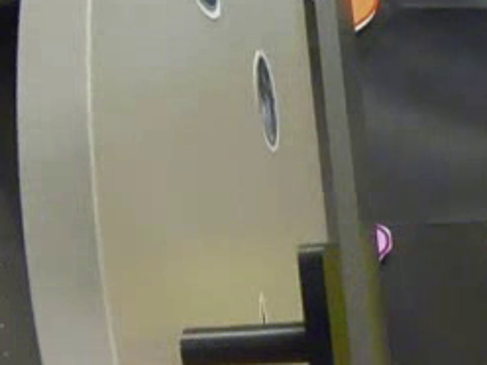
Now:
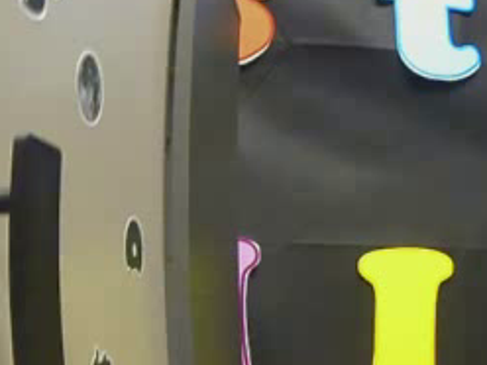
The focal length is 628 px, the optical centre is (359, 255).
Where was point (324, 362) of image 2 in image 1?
[464, 347]
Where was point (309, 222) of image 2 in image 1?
[439, 199]
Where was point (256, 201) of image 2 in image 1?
[382, 180]
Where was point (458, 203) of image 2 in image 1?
out of view
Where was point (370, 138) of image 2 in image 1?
out of view
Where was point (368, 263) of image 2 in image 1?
out of view
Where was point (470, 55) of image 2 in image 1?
out of view
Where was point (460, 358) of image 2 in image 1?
out of view
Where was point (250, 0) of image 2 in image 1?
out of view
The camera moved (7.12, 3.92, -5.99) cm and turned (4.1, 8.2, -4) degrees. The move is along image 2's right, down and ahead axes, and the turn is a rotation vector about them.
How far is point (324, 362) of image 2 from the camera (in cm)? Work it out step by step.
Match in image 1: (464, 347)
Lens distortion: too large to triangulate
Estimated depth ≈ 101.2 cm
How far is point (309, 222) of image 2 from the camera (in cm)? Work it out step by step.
Match in image 1: (439, 199)
Lens distortion: too large to triangulate
Estimated depth ≈ 100.9 cm
